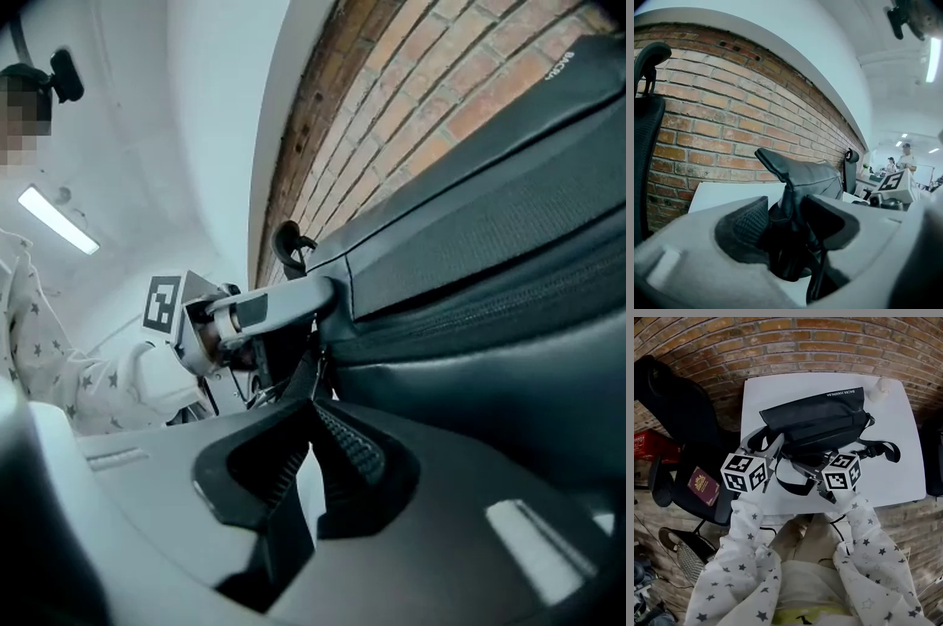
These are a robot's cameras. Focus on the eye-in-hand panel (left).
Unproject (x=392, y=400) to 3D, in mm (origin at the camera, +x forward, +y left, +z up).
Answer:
(105, -50, -56)

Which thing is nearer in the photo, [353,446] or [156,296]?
[353,446]

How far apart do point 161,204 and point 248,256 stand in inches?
76.80

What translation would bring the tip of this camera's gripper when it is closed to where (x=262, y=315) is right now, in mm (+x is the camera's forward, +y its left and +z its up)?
(24, 32, 49)

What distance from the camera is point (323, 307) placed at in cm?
13.1

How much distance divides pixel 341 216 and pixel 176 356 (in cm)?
59.0

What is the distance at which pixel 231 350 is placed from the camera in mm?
167

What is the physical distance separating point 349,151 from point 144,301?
0.552 meters

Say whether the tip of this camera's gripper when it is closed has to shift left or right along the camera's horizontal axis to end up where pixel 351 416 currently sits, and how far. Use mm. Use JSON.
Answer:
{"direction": "right", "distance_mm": 24}

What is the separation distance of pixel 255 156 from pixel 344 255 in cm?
65.5

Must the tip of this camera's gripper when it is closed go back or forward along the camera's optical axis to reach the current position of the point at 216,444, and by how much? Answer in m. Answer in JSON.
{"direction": "back", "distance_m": 0.049}

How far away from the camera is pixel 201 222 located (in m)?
2.580

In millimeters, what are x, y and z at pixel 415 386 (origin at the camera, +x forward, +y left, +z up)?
(99, -62, -44)

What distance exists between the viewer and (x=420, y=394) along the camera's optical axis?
0.097m

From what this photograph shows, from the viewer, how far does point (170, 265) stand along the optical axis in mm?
2357

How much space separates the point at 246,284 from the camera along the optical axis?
76.38 inches

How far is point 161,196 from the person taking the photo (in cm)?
171.8

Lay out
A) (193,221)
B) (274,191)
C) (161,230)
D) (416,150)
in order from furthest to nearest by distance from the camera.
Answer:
(193,221) > (161,230) > (274,191) > (416,150)

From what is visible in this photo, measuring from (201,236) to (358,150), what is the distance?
119.79 inches

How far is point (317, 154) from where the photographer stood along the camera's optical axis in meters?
0.473

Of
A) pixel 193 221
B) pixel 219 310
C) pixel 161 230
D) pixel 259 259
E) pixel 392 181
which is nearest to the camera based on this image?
pixel 219 310

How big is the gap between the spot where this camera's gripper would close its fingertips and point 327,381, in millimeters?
32

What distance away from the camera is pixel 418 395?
9.8 cm

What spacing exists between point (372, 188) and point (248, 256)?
1.073 m

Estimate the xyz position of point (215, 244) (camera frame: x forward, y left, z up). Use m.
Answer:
(2.286, 1.338, 0.945)

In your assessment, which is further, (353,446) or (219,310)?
(219,310)

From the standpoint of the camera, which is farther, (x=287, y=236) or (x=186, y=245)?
(x=186, y=245)
